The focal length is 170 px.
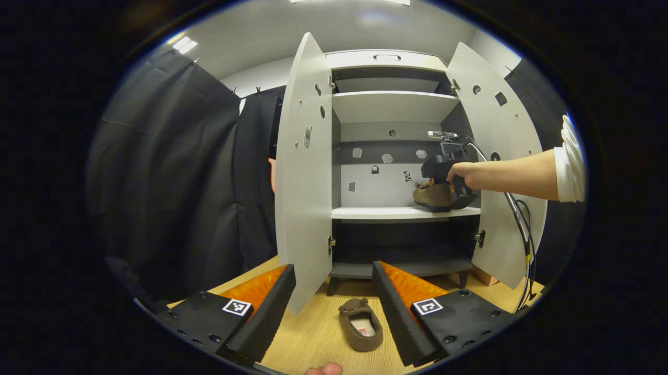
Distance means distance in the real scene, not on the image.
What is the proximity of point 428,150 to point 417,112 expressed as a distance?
20.6 centimetres

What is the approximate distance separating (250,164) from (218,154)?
23.6 cm

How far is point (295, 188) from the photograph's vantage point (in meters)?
0.284

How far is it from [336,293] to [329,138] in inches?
25.26

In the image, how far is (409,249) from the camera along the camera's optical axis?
612mm

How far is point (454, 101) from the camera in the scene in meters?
0.432

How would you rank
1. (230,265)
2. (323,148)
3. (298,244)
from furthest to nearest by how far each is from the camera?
(230,265) > (323,148) > (298,244)

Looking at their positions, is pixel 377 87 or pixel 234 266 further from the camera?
pixel 234 266

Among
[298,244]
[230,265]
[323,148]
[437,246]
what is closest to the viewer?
[298,244]

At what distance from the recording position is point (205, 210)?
0.740 m

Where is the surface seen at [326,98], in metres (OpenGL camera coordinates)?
(-0.026, 0.348, -0.470)

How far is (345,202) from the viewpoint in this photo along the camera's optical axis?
2.589ft

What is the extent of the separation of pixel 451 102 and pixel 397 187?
497 mm

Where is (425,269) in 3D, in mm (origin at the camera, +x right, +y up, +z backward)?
(292, -283, -422)

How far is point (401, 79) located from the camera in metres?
0.554

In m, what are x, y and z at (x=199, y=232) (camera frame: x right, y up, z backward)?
(-0.754, -0.263, -0.684)

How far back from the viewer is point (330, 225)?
1.616 ft

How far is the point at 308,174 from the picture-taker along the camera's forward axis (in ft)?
1.115

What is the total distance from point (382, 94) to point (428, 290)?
0.658m

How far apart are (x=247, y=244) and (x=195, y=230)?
39.2 cm

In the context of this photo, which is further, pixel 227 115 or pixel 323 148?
pixel 227 115

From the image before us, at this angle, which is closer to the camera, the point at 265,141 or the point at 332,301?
the point at 332,301

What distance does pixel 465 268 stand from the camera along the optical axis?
0.355 meters
